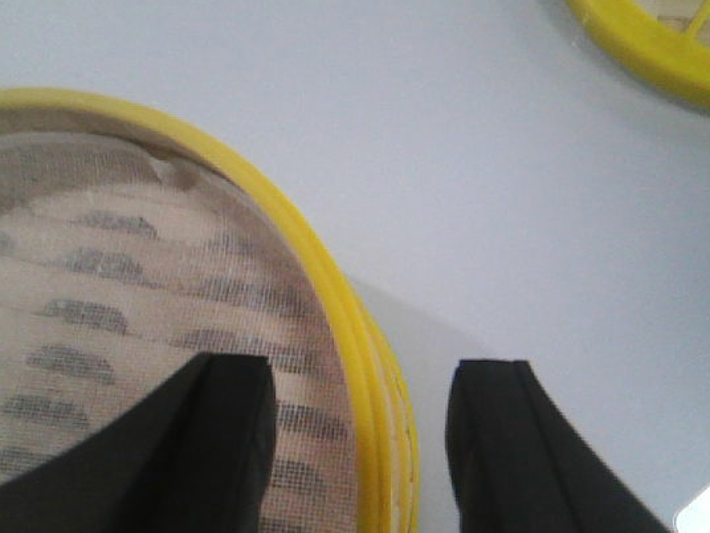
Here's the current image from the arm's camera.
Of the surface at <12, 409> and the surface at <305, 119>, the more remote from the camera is the surface at <305, 119>.
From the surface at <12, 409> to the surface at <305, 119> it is 0.18 metres.
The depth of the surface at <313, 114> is 0.31 metres.
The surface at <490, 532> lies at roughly 0.08 metres from the camera.
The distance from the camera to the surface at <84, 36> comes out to 0.35 metres.
